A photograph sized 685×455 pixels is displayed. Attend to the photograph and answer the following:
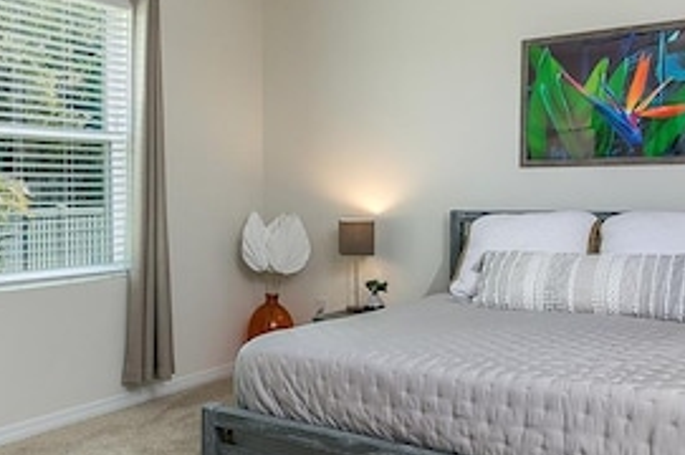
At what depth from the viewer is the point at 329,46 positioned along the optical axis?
15.3ft

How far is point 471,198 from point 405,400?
2.22 meters

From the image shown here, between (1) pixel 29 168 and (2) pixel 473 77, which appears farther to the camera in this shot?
(2) pixel 473 77

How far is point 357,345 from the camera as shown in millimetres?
2441

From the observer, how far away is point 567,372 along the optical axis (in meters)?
2.11

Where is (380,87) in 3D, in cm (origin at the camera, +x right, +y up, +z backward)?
(19, 80, -450)

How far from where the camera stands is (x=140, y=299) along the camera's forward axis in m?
3.84

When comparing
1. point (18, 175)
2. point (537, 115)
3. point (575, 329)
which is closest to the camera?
point (575, 329)

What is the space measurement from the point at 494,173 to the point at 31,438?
2.65m

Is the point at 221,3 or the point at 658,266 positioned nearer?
the point at 658,266

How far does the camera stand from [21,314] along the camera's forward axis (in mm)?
3334

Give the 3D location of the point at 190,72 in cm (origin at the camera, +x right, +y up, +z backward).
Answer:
(-87, 88, -427)

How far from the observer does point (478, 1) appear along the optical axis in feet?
13.8

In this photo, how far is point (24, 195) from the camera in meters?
3.38

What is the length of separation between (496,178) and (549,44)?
0.70 meters

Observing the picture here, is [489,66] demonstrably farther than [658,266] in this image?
Yes

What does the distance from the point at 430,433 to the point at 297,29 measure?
10.5ft

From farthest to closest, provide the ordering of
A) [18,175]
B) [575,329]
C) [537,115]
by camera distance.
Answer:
[537,115] → [18,175] → [575,329]

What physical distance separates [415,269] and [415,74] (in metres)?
1.08

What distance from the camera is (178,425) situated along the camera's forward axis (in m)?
3.60

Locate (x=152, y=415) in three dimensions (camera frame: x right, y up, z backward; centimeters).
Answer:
(-96, -94, -376)

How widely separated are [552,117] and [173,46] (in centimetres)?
200

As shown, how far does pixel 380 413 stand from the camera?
2222 mm
